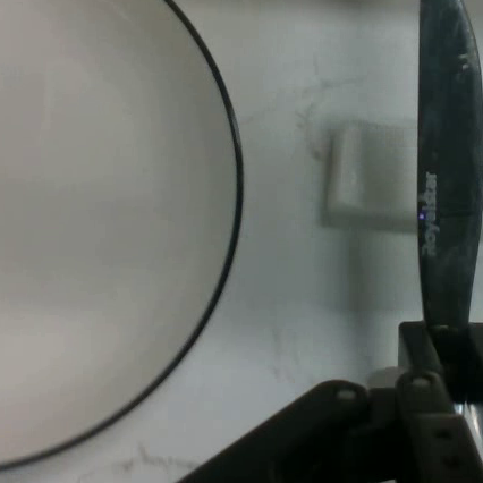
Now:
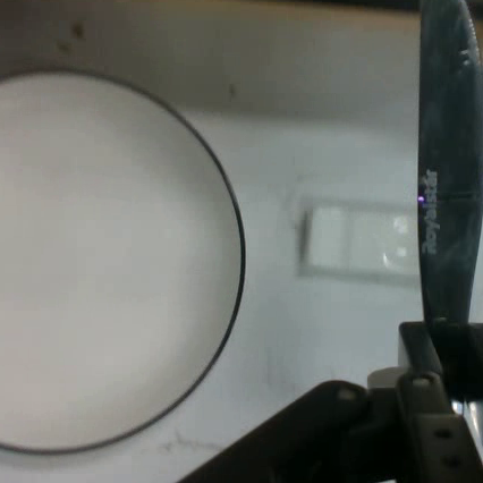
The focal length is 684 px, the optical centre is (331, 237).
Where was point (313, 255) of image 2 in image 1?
[341, 197]
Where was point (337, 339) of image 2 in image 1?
[374, 315]
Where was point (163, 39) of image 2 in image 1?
out of view
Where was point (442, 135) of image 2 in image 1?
moved
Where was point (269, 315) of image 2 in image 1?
[277, 279]
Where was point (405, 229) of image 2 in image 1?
hidden
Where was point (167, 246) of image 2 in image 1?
[132, 177]
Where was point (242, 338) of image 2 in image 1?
[238, 311]
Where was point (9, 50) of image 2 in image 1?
out of view
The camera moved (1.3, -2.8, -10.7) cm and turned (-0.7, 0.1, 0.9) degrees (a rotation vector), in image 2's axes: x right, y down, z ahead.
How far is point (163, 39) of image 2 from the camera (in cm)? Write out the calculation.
Match in image 1: out of view, so can't triangulate
Estimated depth ~ 35.8 cm
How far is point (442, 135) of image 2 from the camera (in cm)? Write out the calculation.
Match in image 1: it moved, so can't triangulate
Estimated depth ~ 17.5 cm
